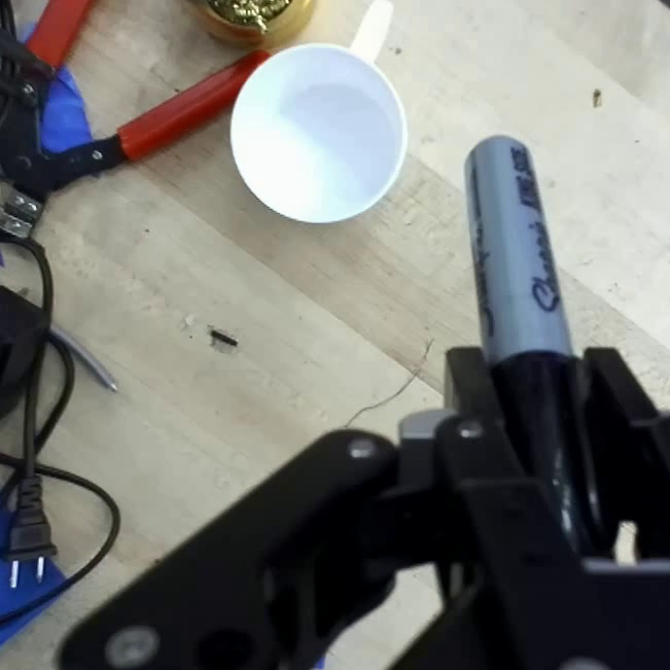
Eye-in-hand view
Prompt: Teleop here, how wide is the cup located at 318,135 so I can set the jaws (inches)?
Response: About 2.9 inches, judging by the image.

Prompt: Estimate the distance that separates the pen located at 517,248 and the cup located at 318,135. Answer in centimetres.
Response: I'd say 16.7 centimetres.

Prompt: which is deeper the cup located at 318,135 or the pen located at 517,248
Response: The cup sits farther back.

